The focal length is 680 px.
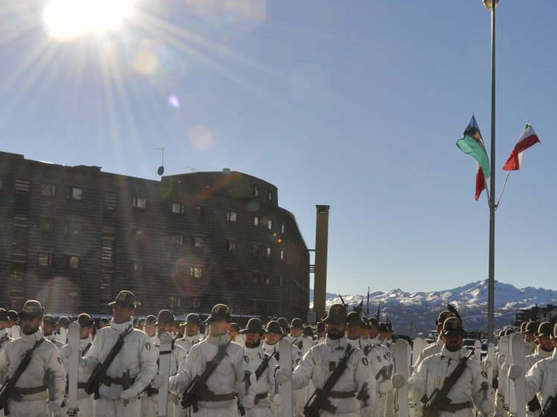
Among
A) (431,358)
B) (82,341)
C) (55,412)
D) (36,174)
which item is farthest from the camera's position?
(36,174)

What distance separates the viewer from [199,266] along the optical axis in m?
55.6

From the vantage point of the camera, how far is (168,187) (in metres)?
55.0

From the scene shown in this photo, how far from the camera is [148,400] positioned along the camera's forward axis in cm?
1142

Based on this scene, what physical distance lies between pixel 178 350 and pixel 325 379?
3622mm

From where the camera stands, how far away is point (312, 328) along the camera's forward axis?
1637 centimetres

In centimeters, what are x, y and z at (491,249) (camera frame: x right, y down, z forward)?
(598, 116, 1872)

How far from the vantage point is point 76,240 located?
49603mm

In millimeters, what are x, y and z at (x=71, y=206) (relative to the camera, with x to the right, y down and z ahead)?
(-14586, 1, 50184)

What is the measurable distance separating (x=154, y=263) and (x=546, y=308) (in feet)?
99.8

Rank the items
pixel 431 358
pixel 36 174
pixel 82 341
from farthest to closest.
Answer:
1. pixel 36 174
2. pixel 82 341
3. pixel 431 358

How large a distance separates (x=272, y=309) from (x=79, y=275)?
18.9 metres

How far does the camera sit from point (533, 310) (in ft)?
170

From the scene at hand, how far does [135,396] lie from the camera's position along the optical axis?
351 inches

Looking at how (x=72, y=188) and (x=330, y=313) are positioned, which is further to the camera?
(x=72, y=188)

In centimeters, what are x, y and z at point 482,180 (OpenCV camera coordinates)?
(612, -81, 2023)

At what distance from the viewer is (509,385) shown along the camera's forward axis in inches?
384

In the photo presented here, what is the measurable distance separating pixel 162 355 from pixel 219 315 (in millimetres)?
887

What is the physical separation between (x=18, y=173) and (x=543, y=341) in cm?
4370

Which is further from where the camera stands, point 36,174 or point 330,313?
point 36,174

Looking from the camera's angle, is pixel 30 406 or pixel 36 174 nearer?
pixel 30 406

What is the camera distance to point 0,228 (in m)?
46.6

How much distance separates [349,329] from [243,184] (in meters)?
52.4
